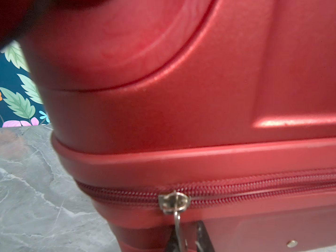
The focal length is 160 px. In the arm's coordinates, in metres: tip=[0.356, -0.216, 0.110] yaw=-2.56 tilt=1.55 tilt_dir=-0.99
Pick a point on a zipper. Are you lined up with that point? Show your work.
Zipper: pixel (290, 183)
Going straight down, the gripper lands at: (189, 231)
Error right in the picture ≈ 0.056 m
Error up in the picture ≈ 0.006 m
Picture right, in the arm's axes = (cos(yaw), sin(yaw)) = (cos(-2.56), sin(-2.56)) = (-0.836, -0.549)
Picture up, in the arm's axes = (-sin(yaw), cos(yaw)) = (0.549, -0.836)
Move = error right · picture right + error up · picture up = 0.056 · (-0.836, -0.549) + 0.006 · (0.549, -0.836) = (-0.044, -0.036) m
New position = tip + move = (0.356, -0.216) + (-0.044, -0.036) = (0.312, -0.252) m
Distance to move = √((-0.044)² + (-0.036)²) = 0.057 m
Lined up (within 0.02 m)? 0.057 ≥ 0.02, so no
